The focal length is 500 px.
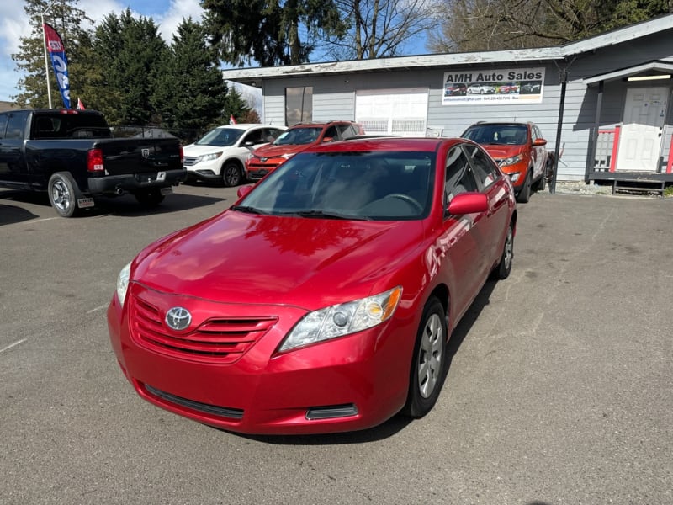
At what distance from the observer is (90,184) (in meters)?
8.44

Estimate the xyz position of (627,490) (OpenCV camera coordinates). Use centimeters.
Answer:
(134, 109, 230)

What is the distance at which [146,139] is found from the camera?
29.5ft

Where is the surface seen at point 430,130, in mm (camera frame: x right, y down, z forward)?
(3056, -3960, 16312)

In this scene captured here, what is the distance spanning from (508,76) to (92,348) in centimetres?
1454

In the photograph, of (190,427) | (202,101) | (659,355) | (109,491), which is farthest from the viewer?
(202,101)

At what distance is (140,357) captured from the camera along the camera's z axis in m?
2.57

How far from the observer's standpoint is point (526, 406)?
3016 mm

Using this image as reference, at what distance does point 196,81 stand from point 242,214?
103 feet

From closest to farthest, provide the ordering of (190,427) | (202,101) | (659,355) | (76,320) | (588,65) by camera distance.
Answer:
(190,427)
(659,355)
(76,320)
(588,65)
(202,101)

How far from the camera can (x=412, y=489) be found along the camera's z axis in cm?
233

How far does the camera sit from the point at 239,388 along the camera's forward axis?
2309 mm

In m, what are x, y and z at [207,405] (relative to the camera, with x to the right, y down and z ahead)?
(-0.63, 0.74, 2.44)

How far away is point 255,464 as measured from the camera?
2514mm

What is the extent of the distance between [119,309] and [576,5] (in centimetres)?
2486

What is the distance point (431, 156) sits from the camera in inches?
149

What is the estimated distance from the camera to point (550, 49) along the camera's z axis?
13.9 m

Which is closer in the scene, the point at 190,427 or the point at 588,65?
the point at 190,427

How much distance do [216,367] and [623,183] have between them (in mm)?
14071

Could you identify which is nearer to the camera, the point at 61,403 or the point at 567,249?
the point at 61,403

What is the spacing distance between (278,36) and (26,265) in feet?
81.0

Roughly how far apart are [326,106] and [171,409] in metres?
16.7

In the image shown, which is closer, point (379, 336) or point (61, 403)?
point (379, 336)
